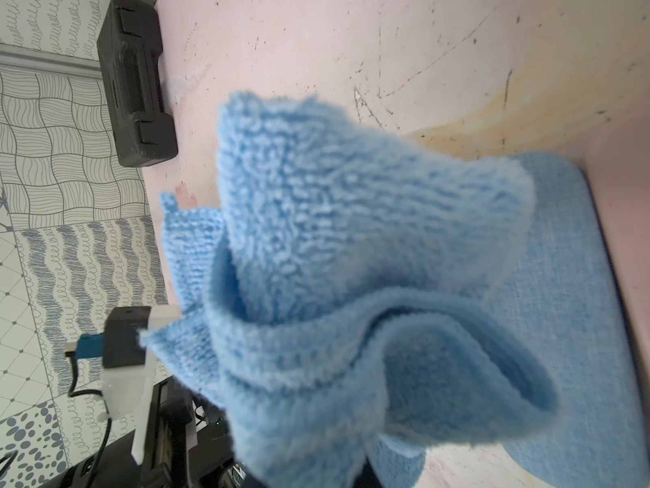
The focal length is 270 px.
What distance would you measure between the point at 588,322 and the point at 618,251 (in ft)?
0.10

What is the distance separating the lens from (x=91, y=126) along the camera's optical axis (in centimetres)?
62.7

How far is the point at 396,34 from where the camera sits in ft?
0.63

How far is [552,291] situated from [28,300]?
862mm

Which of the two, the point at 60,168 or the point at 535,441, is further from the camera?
the point at 60,168

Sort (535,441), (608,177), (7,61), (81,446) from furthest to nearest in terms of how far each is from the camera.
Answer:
(81,446) → (7,61) → (535,441) → (608,177)

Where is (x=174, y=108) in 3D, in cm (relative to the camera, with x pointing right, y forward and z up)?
(-26.9, 46.3, 22.4)

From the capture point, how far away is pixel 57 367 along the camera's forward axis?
1.918ft

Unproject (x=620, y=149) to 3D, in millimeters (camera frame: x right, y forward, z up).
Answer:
(116, 117, 35)

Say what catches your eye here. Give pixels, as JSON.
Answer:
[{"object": "bunched light-blue microfibre cloth", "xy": [341, 253]}]

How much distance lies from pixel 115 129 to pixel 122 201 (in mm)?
218

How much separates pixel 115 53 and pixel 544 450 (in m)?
0.67

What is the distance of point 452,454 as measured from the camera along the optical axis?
0.736 ft

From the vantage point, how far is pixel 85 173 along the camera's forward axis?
619mm

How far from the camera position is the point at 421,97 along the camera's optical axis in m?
0.19

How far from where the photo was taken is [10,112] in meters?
0.53

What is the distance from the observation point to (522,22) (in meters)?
0.15

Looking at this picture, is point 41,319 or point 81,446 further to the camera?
point 81,446
